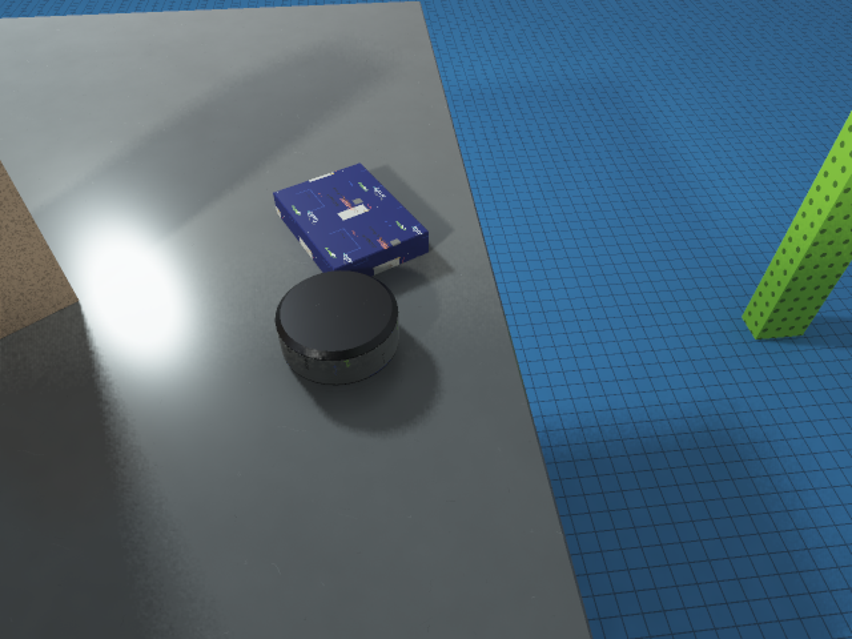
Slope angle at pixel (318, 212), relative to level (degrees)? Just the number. 0
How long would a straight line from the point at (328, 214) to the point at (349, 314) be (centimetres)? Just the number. 12.8
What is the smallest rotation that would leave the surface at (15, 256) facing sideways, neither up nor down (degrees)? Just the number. 0
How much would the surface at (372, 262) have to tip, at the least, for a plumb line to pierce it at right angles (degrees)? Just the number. 89
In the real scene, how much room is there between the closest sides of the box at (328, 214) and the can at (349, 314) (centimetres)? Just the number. 1.0
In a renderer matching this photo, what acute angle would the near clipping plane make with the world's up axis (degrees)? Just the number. 47
